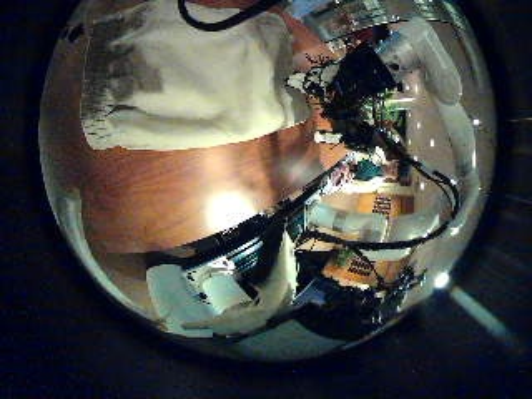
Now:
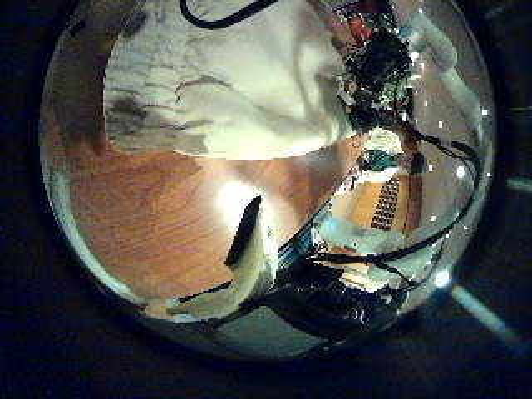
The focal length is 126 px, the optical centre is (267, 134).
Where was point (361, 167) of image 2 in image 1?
[346, 173]
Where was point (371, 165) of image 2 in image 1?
[359, 175]
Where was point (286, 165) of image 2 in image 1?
[289, 136]
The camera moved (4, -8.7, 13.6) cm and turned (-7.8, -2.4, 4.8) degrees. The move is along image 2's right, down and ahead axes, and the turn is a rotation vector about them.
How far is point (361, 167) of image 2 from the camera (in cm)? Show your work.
Same point in image 1: (346, 173)
Lens distortion: too large to triangulate
Estimated depth ≈ 75.5 cm
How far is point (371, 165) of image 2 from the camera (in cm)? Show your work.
Same point in image 1: (359, 175)
Lens distortion: too large to triangulate
Estimated depth ≈ 92.0 cm
